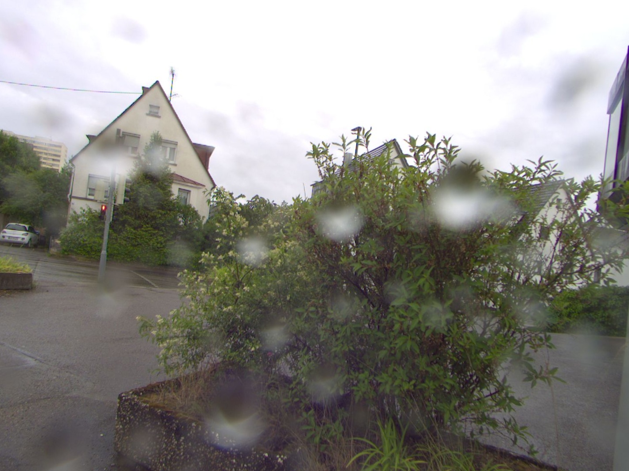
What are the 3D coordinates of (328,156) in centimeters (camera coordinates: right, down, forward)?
(7, -42, 248)

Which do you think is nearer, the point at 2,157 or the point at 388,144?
the point at 388,144

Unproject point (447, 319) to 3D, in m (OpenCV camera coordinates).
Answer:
(0.57, 0.35, 1.92)

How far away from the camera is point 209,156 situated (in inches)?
1147

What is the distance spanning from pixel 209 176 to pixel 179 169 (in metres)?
1.92

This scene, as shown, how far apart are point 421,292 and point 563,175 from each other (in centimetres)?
126

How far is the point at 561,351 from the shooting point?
6.61ft

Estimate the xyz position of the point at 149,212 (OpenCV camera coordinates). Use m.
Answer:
(-9.26, -1.24, 24.20)

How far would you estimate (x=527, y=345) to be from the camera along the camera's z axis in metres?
2.23

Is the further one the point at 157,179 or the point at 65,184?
the point at 65,184

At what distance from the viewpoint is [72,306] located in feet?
24.5

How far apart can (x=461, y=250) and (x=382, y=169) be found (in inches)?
27.2

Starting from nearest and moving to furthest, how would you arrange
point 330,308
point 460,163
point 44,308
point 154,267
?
1. point 460,163
2. point 330,308
3. point 44,308
4. point 154,267

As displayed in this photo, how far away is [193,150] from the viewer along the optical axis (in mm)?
27976

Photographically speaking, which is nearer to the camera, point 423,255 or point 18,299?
point 423,255

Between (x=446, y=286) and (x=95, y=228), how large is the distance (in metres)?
24.9

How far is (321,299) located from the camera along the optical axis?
2.74 meters

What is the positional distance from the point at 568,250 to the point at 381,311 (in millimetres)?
967

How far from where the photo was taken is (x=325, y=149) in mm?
2515

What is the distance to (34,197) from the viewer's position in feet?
92.2

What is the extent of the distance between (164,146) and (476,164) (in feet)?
91.0

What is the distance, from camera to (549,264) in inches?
93.2

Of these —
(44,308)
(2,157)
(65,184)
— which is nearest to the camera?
(44,308)
